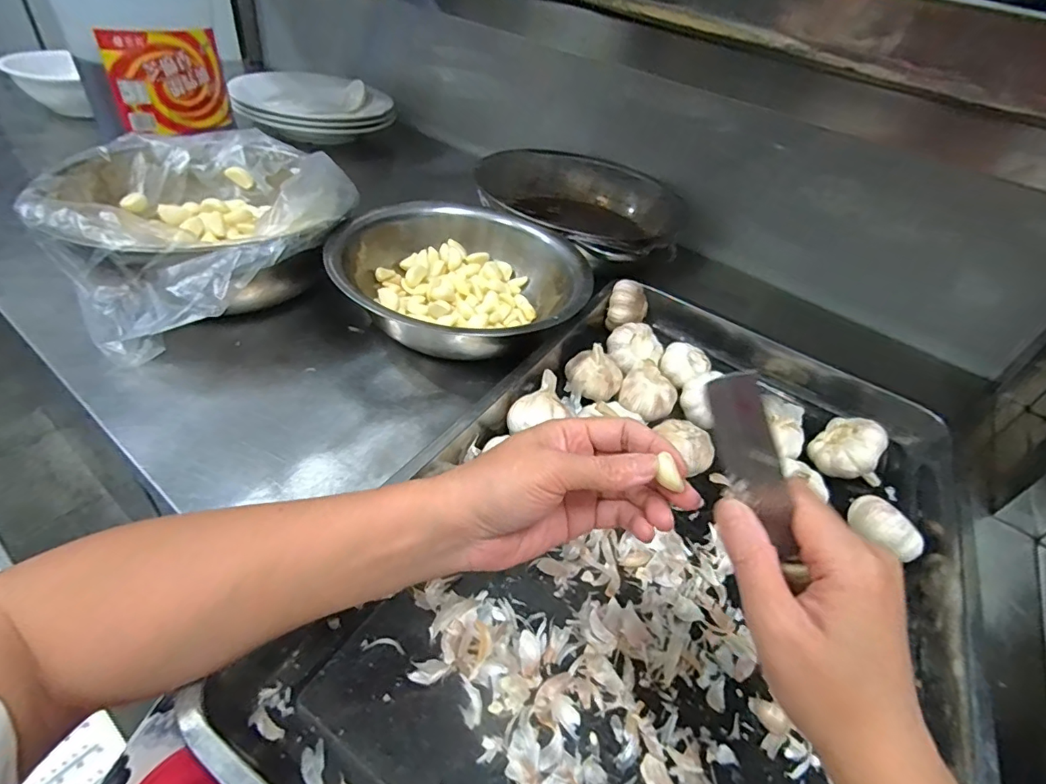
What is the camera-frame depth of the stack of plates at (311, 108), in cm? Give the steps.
Opposite edges: (230, 98), (395, 118)
True size across the view ≈ 33.2 cm
Apparent size = sqrt((395 - 230)^2 + (118 - 98)^2) = 166 px
Focal length ≈ 510 px
Distance from the camera = focal length * true size / apparent size = 510 * 33.2 / 166 = 102.0 cm
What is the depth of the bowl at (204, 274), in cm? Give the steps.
Opposite edges: (83, 320), (339, 167)
True size across the view ≈ 31.9 cm
Apparent size = sqrt((339 - 83)^2 + (320 - 167)^2) = 298 px
Distance from the camera = focal length * true size / apparent size = 510 * 31.9 / 298 = 54.6 cm
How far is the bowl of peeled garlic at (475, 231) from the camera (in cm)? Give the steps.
Opposite edges: (324, 246), (591, 298)
True size across the view ≈ 30.2 cm
Apparent size = sqrt((591 - 324)^2 + (298 - 246)^2) = 272 px
Distance from the camera = focal length * true size / apparent size = 510 * 30.2 / 272 = 56.6 cm
